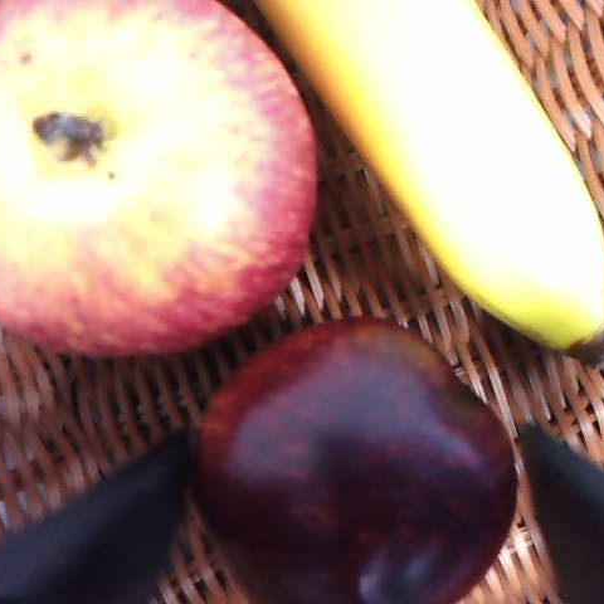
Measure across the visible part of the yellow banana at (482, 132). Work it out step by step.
True size ≈ 3.5 cm
Endpoints: (391, 196), (535, 97)
Size in pixels = √((535 − 391)² + (196 − 97)²) = 175 px
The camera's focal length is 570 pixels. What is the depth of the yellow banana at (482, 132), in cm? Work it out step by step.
Depth = focal length × true size / size in pixels = 570 × 3.5 / 175 = 11.4 cm
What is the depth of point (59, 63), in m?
0.085
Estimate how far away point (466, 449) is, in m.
0.096
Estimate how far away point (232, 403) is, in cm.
10.2
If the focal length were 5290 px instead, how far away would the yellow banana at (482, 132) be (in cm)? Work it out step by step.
Depth = focal length × true size / size in pixels = 5290 × 3.5 / 175 = 105.8 cm
